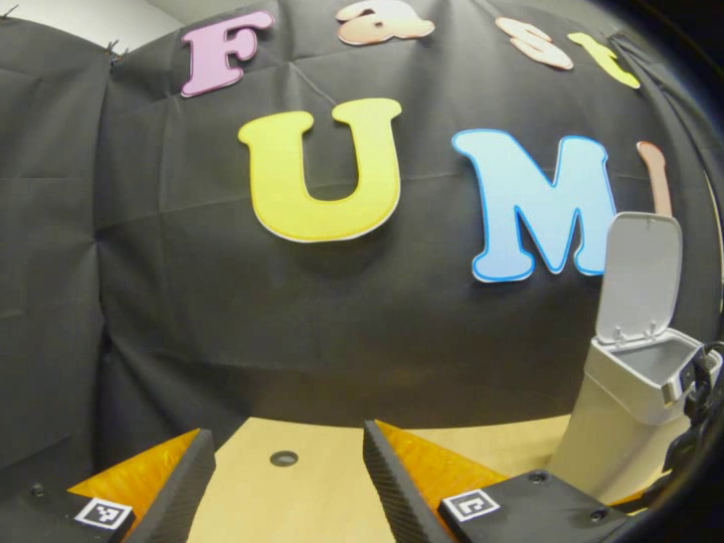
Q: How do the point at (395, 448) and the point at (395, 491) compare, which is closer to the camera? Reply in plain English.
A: Between the point at (395, 448) and the point at (395, 491), the one closer to the camera is the point at (395, 491).
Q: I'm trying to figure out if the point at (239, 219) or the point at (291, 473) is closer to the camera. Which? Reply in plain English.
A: Of the point at (291, 473) and the point at (239, 219), the one nearer the lens is the point at (291, 473).
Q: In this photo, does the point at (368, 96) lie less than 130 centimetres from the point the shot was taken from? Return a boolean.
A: true
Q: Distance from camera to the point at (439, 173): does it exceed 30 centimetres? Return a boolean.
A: true
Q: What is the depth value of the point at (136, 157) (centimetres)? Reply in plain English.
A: The point at (136, 157) sits 63.1 centimetres from the camera.
